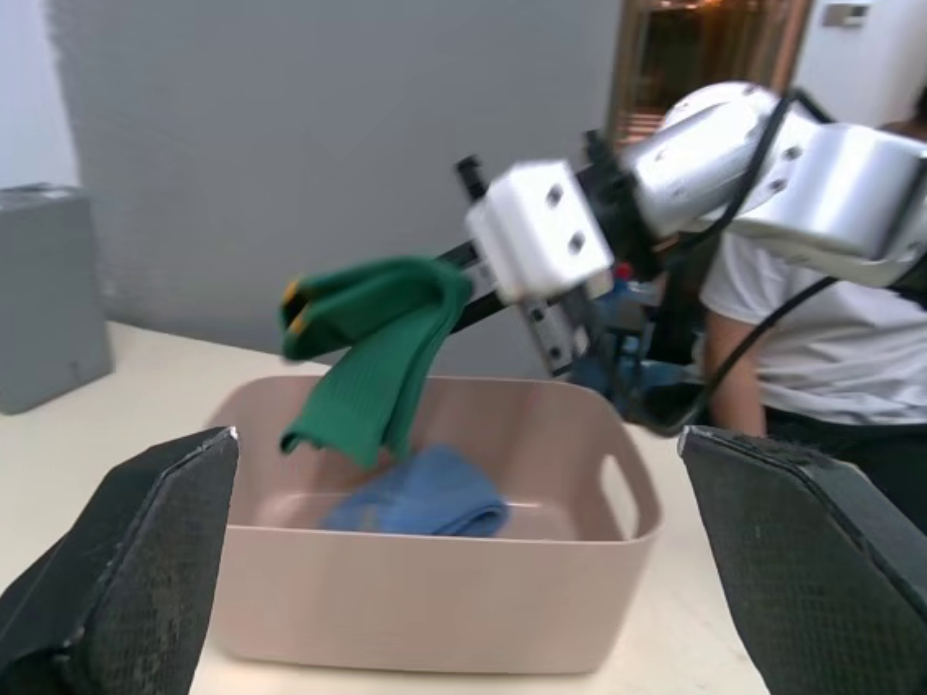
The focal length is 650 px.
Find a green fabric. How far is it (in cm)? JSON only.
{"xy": [391, 311], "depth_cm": 31.5}
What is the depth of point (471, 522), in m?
0.370
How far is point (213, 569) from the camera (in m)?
0.089
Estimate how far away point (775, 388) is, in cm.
94.1
